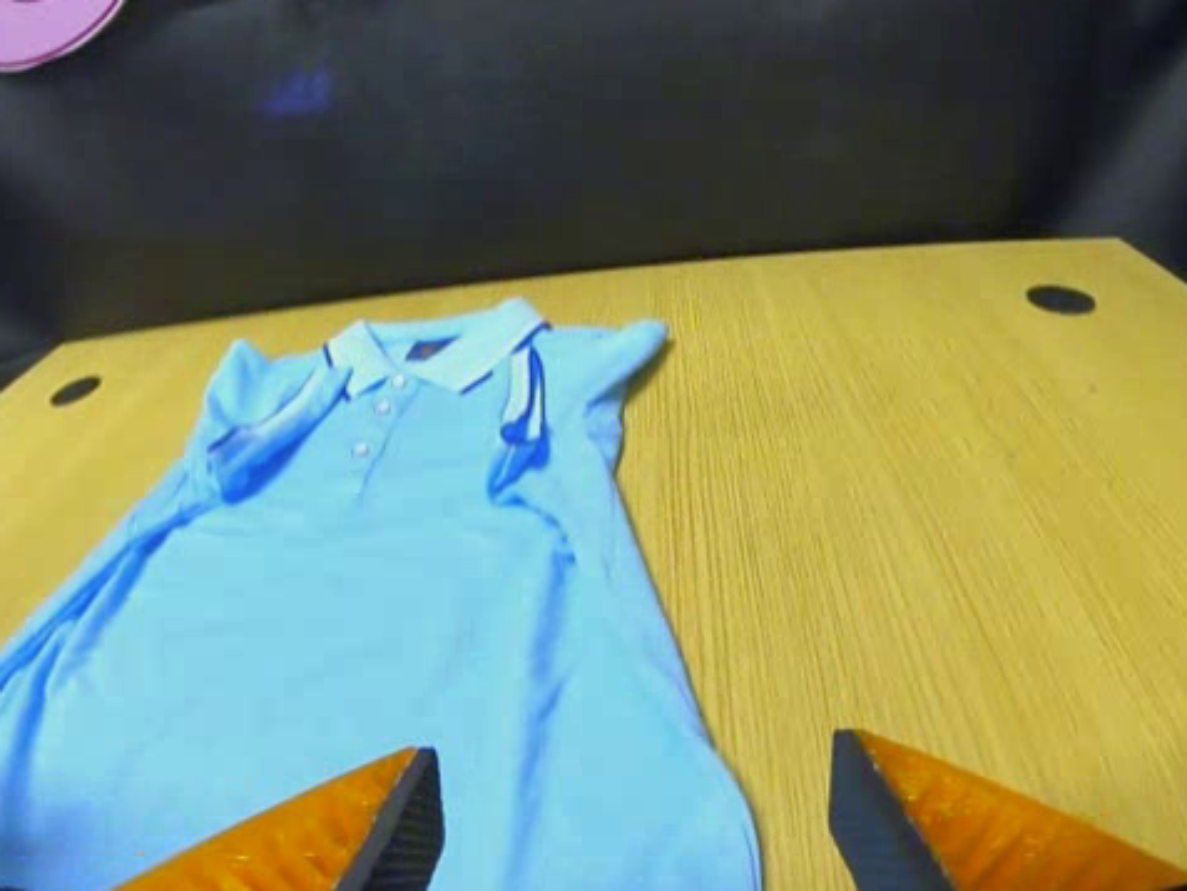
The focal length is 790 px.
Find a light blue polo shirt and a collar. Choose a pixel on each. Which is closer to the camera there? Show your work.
Light blue polo shirt: pixel (362, 593), depth ≈ 35.4 cm
Collar: pixel (484, 332), depth ≈ 58.0 cm
Comparison: 35.4 < 58.0
Closer: light blue polo shirt
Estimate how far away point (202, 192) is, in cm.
63.0
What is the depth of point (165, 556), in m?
0.387
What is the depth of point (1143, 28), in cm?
54.9
